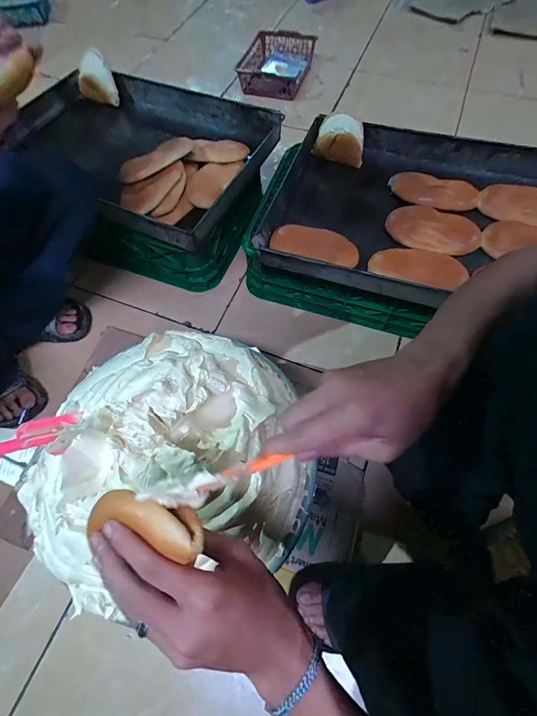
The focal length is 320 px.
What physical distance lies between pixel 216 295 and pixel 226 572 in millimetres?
675

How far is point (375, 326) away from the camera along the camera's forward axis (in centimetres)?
74.1

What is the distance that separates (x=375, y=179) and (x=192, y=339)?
567 mm

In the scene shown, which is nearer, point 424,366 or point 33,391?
point 424,366

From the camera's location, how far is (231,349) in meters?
0.499

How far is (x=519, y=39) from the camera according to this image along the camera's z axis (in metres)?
1.268

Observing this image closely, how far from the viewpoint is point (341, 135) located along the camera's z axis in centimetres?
69.9

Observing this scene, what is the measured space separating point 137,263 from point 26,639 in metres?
0.760

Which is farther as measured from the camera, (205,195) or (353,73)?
(353,73)

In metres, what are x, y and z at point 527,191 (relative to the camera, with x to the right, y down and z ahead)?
(0.544, -0.350, 0.674)

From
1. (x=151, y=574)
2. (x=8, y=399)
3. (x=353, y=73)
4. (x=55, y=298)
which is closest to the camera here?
(x=151, y=574)

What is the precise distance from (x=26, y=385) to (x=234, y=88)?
44.25 inches

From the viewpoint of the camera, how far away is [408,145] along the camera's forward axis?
2.352 feet

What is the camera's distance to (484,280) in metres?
0.342

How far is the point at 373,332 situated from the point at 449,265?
20.9cm

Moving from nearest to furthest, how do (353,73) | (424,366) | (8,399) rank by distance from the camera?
1. (424,366)
2. (8,399)
3. (353,73)

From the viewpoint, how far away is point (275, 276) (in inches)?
28.17

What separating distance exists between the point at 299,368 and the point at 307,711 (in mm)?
533

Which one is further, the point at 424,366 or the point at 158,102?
the point at 158,102

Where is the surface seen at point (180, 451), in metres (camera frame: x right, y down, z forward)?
(-0.097, 0.104, 0.356)

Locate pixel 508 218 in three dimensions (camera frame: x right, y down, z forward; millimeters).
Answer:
(491, -286, 658)

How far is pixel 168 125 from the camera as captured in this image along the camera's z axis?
87.7cm

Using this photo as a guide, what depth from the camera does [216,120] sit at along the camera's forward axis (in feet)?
2.681
